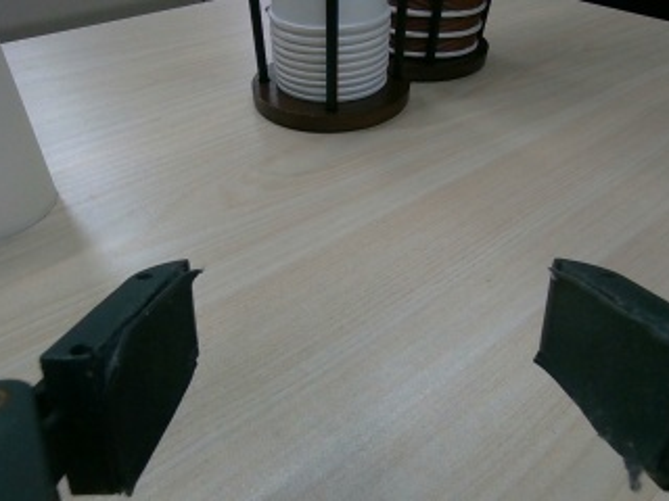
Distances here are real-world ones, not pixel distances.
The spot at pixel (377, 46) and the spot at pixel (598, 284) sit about 23.1cm from each other.
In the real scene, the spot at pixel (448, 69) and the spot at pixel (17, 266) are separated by 29.2cm, point to point.
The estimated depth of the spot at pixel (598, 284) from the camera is 8.2cm.
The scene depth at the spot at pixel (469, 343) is 16.6cm.
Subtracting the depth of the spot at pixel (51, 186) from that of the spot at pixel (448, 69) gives 10.0cm.
